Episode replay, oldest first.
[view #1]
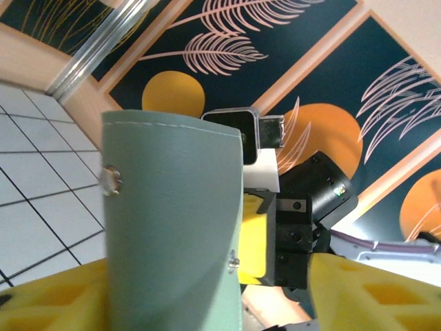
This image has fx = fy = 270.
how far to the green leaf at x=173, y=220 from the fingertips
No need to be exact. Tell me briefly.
roughly 38 mm
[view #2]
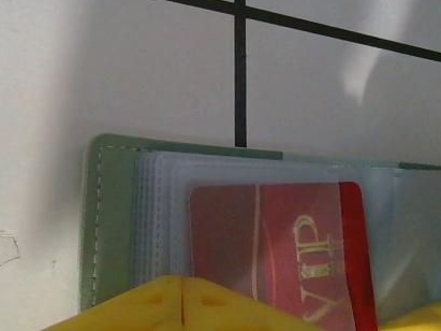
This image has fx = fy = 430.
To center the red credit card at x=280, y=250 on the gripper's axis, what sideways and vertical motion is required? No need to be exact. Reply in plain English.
Needs 27 mm to the right and 0 mm up to point at the red credit card at x=280, y=250.
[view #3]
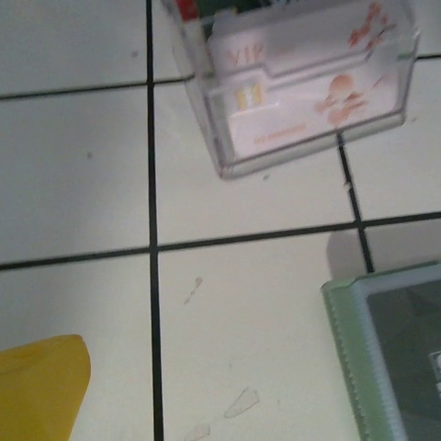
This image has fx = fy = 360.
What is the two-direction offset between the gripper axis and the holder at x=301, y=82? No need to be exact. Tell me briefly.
It needs 16 mm to the right and 55 mm up.
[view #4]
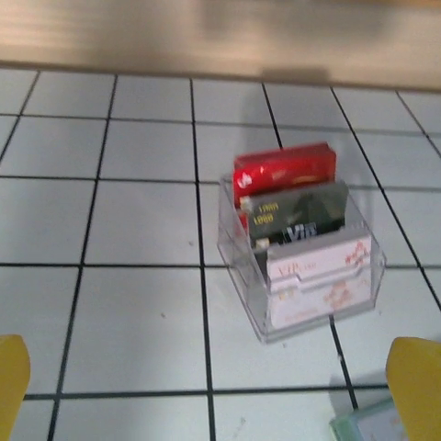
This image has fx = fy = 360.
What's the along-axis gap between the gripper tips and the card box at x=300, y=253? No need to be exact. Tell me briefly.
Estimated 154 mm.
